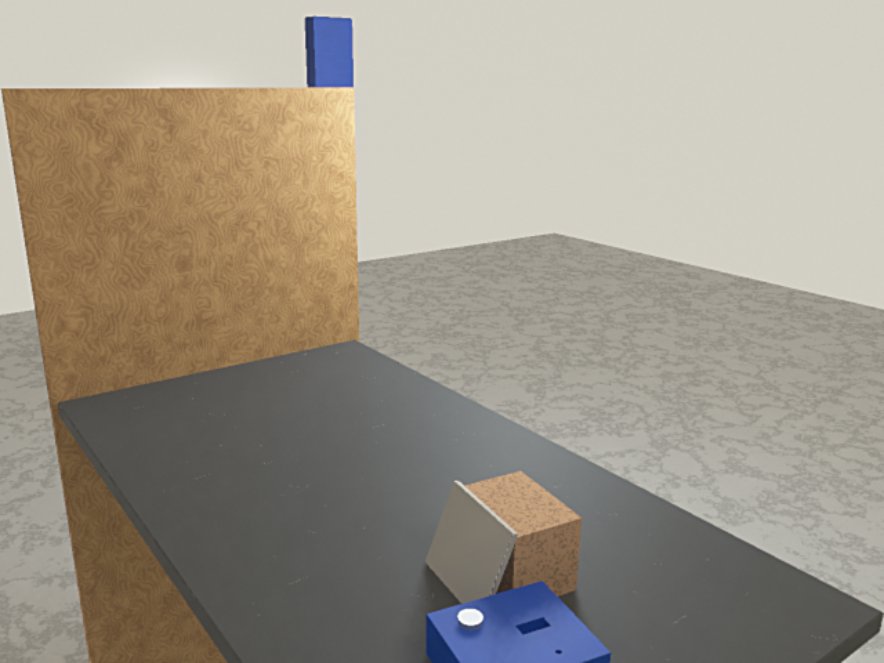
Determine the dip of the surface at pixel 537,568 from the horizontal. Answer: About 90 deg.
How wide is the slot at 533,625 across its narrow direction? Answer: About 0.6 in.
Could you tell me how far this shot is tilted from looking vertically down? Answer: About 72 deg.
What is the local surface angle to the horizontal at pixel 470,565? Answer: About 69 deg.
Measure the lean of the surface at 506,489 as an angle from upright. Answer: About 90 deg.
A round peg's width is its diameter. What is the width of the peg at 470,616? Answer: About 1.0 in.
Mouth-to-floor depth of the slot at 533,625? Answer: About 0.6 in.
